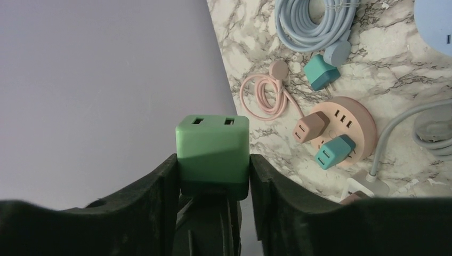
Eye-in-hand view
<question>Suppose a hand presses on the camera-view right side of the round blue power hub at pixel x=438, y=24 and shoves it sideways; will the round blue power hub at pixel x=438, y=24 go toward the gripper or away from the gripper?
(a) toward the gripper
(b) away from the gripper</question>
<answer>(a)</answer>
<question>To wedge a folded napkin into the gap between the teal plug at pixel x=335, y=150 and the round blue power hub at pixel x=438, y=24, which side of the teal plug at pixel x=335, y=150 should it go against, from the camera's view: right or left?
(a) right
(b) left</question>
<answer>(a)</answer>
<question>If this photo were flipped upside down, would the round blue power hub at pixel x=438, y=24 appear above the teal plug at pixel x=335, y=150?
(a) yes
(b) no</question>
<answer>(b)</answer>
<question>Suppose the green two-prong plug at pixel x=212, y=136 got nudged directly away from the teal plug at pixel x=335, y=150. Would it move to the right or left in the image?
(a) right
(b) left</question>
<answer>(b)</answer>
